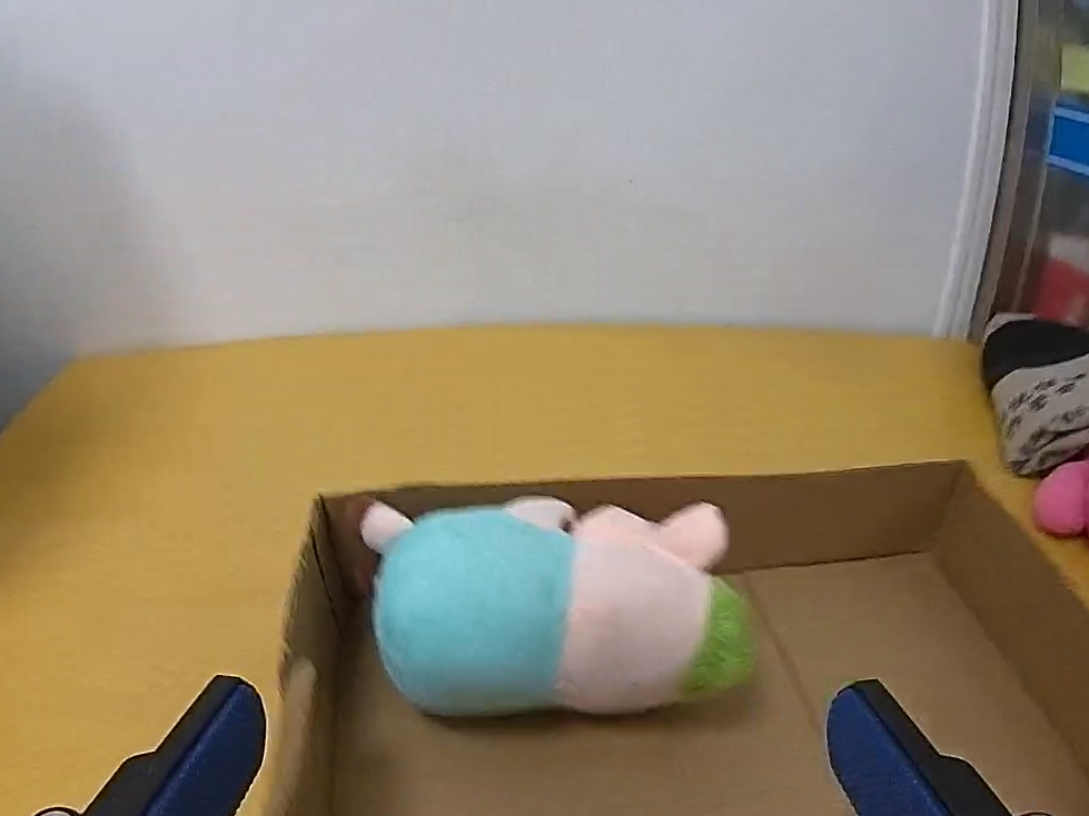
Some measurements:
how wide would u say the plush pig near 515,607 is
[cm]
approx. 10.1 cm
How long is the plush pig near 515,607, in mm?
approx. 174 mm
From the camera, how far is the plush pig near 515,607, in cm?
approx. 29.4 cm
